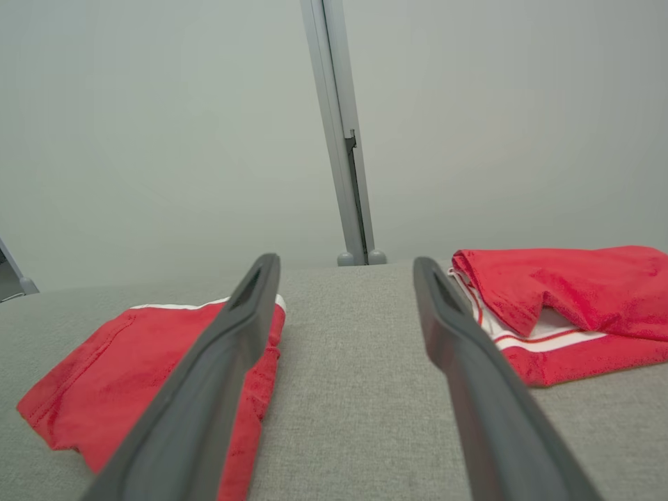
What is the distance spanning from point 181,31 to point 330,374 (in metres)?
0.662

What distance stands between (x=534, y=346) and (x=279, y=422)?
19.9 cm

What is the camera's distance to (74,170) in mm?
808

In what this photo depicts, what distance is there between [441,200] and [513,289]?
0.418m

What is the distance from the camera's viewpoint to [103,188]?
32.00 inches

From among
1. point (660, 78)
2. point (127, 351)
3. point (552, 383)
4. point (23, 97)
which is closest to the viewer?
point (552, 383)

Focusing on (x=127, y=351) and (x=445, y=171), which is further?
(x=445, y=171)

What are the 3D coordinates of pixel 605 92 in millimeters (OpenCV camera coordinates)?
(448, -262, 525)

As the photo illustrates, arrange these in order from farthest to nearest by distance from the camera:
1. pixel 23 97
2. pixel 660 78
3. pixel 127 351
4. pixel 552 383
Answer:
1. pixel 23 97
2. pixel 660 78
3. pixel 127 351
4. pixel 552 383

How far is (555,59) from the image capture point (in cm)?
52.0

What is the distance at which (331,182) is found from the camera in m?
0.695

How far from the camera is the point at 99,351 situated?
274 mm

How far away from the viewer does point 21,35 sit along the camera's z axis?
680 mm

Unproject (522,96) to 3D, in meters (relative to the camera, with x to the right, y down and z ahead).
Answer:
(0.321, -0.263, 0.554)

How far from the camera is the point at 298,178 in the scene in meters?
0.704

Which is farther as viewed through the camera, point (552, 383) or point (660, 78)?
point (660, 78)

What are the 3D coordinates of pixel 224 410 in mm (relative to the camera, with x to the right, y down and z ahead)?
(-21, 31, 67)

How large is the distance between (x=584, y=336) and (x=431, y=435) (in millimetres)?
147

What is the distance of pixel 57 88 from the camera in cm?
71.9

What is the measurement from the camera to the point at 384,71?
0.582m

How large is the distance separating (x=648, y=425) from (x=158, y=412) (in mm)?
274

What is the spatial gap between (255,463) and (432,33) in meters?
0.624

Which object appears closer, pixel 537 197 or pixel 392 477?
pixel 392 477
